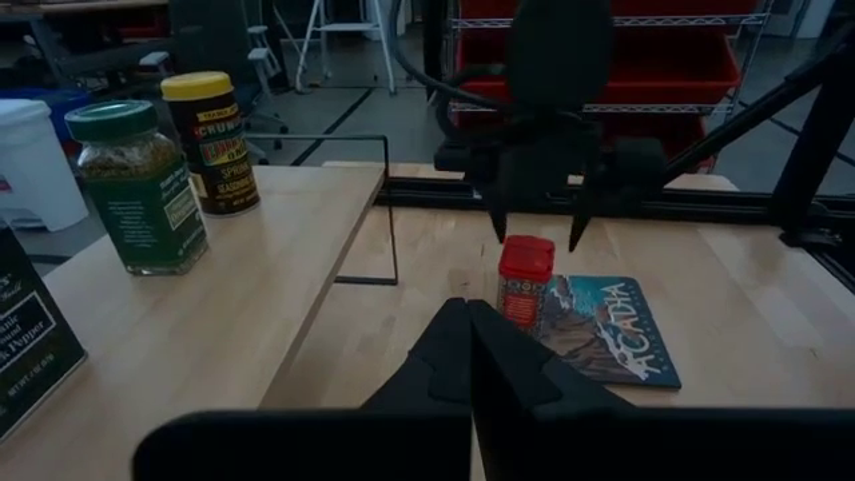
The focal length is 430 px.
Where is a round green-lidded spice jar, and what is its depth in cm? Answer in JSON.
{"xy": [131, 166], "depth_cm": 25.5}
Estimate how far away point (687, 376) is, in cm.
39.4
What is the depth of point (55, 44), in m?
2.71
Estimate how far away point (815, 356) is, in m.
0.41
